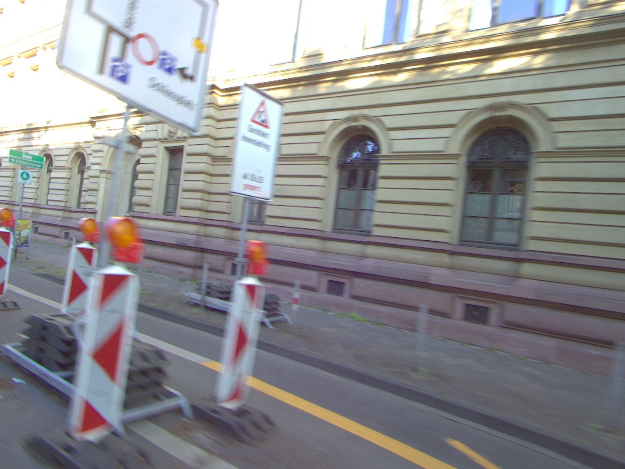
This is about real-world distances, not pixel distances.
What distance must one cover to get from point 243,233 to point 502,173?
22.3ft

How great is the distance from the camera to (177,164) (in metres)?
13.1

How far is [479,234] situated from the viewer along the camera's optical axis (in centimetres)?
849

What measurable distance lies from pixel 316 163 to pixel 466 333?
5.15 metres

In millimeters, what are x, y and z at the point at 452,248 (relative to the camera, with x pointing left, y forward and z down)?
(-2830, 8013, 280)

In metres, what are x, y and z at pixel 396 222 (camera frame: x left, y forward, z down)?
(-1.86, 8.71, -0.25)

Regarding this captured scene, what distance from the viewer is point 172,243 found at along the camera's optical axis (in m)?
11.5

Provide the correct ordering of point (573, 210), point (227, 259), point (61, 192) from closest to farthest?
point (573, 210) < point (227, 259) < point (61, 192)

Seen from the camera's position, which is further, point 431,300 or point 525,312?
point 431,300

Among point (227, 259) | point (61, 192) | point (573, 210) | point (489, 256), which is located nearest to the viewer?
point (573, 210)

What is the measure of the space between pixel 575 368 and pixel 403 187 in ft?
14.7

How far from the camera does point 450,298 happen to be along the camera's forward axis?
25.9 feet

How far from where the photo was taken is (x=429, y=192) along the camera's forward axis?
8.41m

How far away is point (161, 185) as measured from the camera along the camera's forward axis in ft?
41.4

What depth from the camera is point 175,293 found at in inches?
360

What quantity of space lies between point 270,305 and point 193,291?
3424 mm

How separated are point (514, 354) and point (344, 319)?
3258 millimetres

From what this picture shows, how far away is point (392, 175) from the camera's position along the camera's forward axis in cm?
882

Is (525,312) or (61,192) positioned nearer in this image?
(525,312)

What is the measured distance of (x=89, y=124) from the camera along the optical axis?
17042 millimetres

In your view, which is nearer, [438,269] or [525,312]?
[525,312]

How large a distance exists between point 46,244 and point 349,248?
51.9 feet

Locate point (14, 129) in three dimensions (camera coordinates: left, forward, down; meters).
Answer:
(16.38, 20.44, -5.54)
